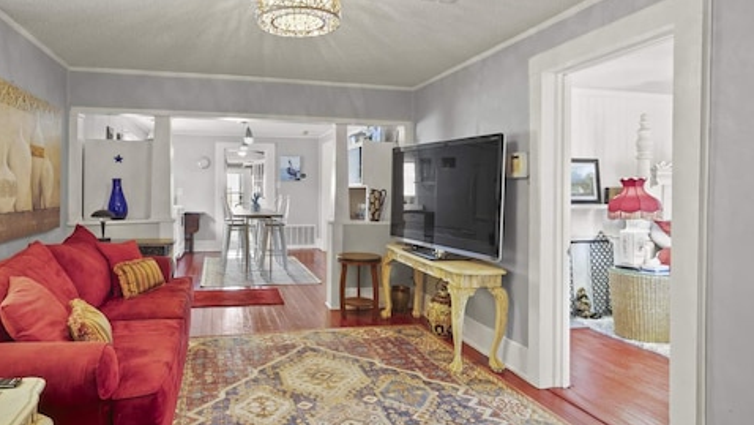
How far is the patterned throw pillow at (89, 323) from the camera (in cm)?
214.5
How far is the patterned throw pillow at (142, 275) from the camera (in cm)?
348.2
